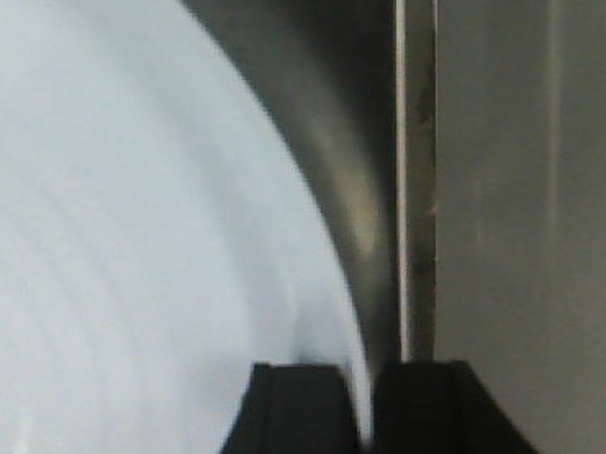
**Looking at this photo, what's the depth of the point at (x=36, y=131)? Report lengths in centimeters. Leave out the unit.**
14.5

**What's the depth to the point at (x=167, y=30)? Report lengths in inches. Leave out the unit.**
4.6

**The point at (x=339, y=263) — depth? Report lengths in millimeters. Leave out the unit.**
117

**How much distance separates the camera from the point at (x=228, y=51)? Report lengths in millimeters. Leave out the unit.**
121

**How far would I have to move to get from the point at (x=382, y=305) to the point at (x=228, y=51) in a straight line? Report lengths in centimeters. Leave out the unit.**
4.5

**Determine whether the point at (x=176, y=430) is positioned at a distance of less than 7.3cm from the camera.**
no

